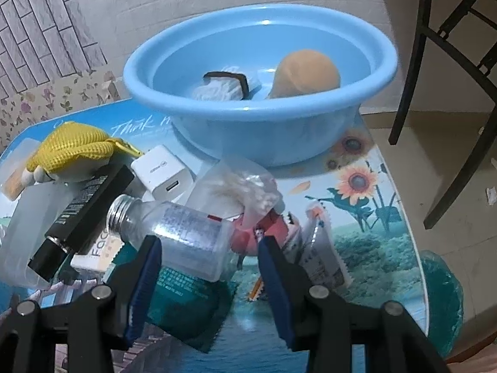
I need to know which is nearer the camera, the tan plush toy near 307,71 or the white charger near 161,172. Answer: The tan plush toy.
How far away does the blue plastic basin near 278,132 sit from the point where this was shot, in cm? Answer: I'd estimate 17.3 cm.
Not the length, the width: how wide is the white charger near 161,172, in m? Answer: Close to 0.036 m.
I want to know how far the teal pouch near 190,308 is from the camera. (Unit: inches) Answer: It's about 6.0 in away.
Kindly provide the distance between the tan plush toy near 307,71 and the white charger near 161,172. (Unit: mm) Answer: Roughly 139 mm.
